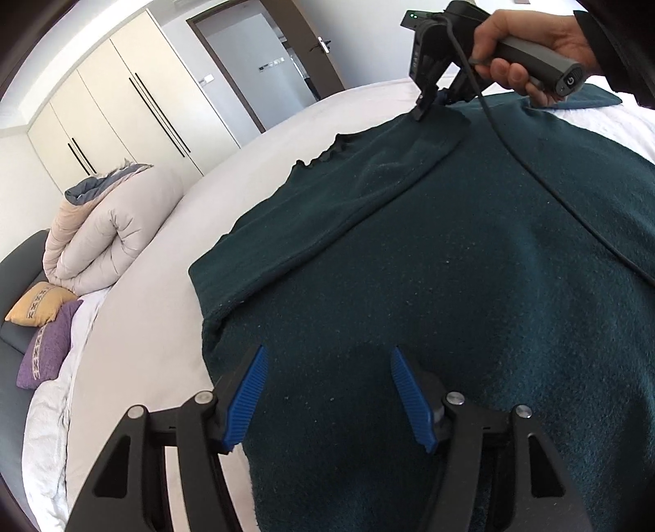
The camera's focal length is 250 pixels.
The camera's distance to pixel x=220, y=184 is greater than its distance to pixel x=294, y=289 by 57 cm.
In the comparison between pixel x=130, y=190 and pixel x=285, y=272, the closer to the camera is pixel x=285, y=272.
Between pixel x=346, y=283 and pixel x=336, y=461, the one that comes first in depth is pixel x=336, y=461.
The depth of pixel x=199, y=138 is 176 cm.
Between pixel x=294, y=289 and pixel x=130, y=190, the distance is 100 cm.
